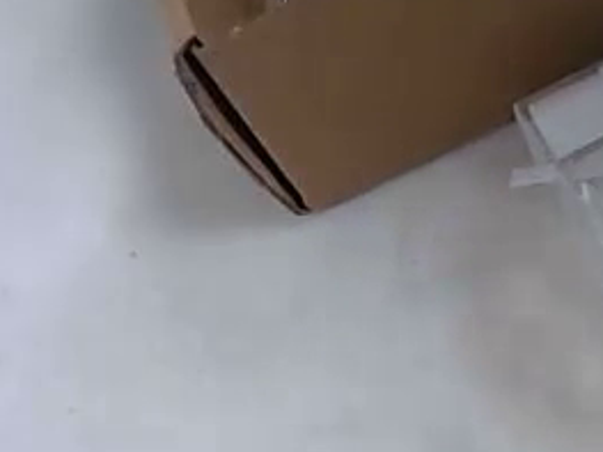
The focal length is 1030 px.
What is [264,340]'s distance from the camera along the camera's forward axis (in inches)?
9.30

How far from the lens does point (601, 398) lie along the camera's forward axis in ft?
0.625

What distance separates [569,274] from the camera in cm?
20.7

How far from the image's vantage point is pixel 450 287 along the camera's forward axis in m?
0.219

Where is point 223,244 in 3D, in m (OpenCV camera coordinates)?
(-0.019, 0.005, 0.260)

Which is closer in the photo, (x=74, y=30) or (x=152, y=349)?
(x=152, y=349)

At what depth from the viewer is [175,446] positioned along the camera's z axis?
231 mm

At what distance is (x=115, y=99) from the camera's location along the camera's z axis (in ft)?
1.039

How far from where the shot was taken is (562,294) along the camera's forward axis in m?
0.205

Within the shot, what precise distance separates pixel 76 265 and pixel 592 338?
0.475ft

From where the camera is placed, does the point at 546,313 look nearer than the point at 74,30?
Yes

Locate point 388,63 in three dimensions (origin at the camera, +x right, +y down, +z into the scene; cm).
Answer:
(1.9, -3.4, 22.3)

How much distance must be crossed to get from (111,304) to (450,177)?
9.3 cm

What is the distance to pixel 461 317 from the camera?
21.4 centimetres

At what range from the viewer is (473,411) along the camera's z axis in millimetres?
202

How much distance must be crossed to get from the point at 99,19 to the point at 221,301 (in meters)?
0.133

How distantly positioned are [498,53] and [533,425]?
0.082m

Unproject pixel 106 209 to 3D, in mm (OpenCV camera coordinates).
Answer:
(-53, -4, 289)

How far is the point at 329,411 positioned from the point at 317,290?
0.032 meters

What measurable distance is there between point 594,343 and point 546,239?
2.7 centimetres
